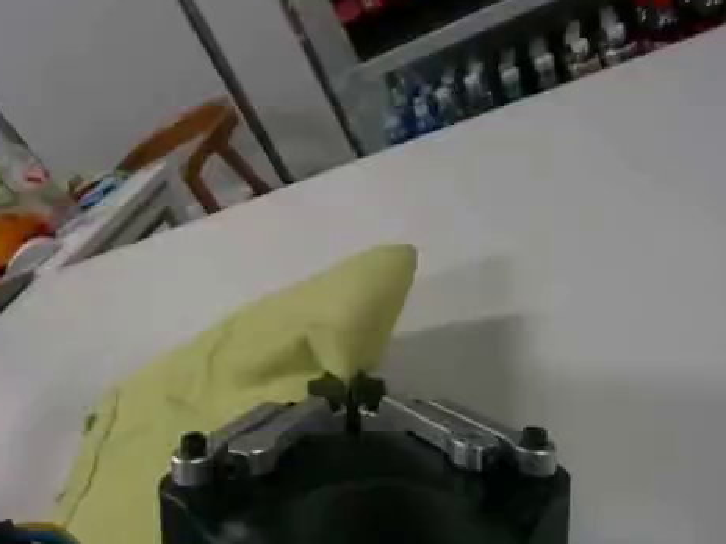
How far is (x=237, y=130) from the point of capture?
82.40 inches

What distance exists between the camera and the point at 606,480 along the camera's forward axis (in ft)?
0.636

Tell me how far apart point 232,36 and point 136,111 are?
1.965 ft

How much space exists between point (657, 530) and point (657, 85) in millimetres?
346

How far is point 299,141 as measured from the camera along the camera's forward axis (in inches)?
80.85

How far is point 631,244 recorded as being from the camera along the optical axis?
0.285 m

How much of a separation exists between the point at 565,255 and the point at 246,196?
148.0 cm

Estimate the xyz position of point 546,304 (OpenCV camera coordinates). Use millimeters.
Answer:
(97, 17, 279)

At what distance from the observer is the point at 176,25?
1872 mm

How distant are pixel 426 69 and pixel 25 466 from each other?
1297 mm

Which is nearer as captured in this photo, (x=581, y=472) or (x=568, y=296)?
(x=581, y=472)

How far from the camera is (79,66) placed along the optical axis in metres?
2.077

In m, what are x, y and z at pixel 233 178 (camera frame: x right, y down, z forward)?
(-0.561, -0.401, 2.219)

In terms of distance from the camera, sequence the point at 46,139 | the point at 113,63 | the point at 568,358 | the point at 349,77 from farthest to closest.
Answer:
the point at 46,139 → the point at 113,63 → the point at 349,77 → the point at 568,358

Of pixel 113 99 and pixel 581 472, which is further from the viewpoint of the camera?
pixel 113 99

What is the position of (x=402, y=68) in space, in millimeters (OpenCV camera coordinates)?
(108, -564, 1446)

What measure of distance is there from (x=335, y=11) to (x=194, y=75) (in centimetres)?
99.5

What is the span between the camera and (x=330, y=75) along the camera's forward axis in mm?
1181

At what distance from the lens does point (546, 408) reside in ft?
0.750

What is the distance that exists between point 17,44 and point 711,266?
2615 mm

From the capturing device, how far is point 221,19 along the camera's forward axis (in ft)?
5.977

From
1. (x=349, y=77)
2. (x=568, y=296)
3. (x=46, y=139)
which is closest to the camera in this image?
(x=568, y=296)

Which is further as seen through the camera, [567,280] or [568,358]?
[567,280]
